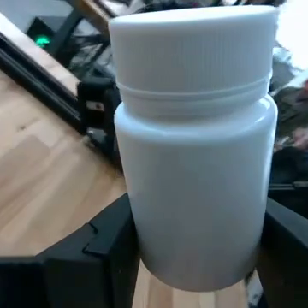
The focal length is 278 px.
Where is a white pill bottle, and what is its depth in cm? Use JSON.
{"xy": [192, 154], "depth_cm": 5.8}
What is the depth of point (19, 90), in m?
0.467
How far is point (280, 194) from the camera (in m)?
0.550
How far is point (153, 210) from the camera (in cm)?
6.8
